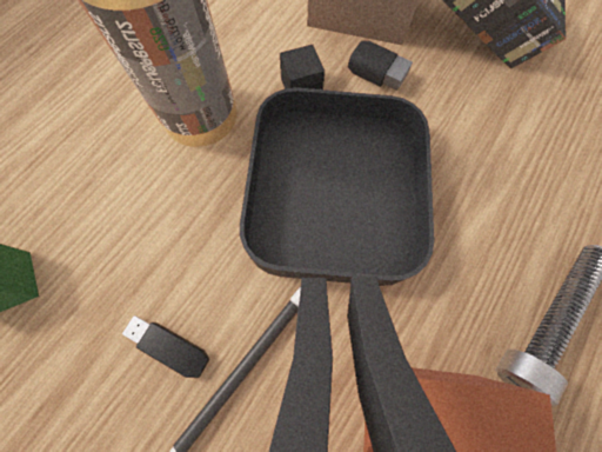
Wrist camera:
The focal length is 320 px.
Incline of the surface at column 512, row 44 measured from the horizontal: 90 deg
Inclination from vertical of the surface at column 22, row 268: 0 deg
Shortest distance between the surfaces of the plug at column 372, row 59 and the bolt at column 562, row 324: 0.167 m
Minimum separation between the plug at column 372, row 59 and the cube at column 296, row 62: 0.027 m
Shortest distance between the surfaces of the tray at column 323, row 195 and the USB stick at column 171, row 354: 0.060 m
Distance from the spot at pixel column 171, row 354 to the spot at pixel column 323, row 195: 0.140 m
